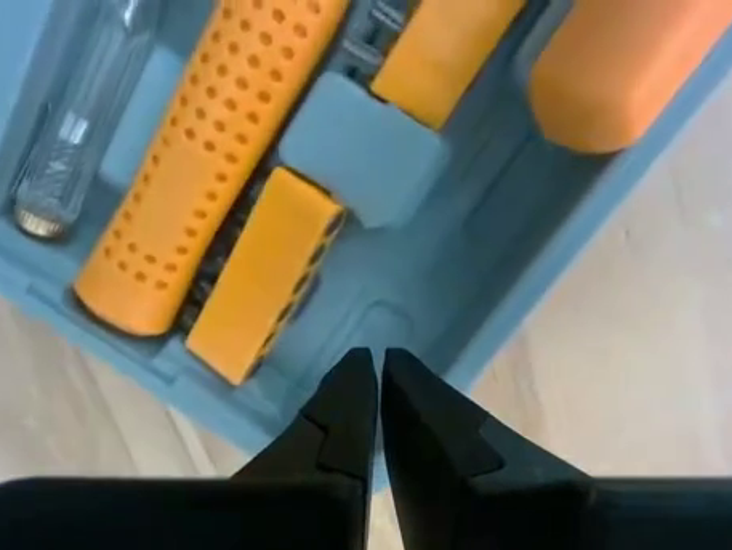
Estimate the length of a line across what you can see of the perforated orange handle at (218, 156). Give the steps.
True span ≈ 2.1 cm
Edge pixels: (162, 125), (249, 174)
Apparent span = sqrt((249 - 162)^2 + (174 - 125)^2) = 100 px
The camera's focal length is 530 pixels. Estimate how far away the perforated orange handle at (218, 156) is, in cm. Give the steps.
Distance from the camera = focal length * true span / apparent span = 530 * 2.1 / 100 = 11.1 cm
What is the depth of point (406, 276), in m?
0.13
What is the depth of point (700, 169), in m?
0.12
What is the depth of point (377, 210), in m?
0.11
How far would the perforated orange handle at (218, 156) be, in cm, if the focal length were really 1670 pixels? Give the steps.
Distance from the camera = focal length * true span / apparent span = 1670 * 2.1 / 100 = 35.1 cm
